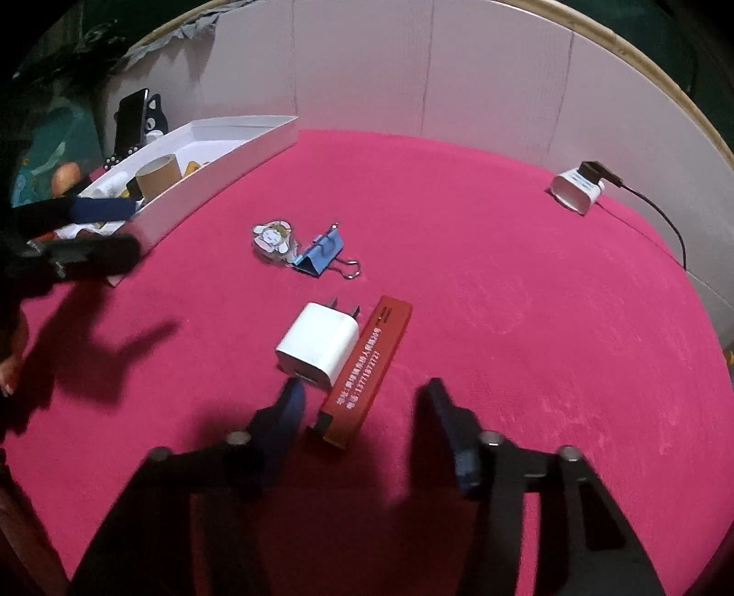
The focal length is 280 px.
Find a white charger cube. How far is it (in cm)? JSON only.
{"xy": [319, 344], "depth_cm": 10.9}
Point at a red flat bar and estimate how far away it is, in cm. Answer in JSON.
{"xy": [365, 372], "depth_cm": 11.4}
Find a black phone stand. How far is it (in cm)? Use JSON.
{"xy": [160, 118], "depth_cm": 32.9}
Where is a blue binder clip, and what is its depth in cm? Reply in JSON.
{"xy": [321, 255], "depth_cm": 16.3}
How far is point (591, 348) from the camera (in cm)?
13.2
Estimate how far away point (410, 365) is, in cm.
13.1
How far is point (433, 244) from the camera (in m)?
0.188
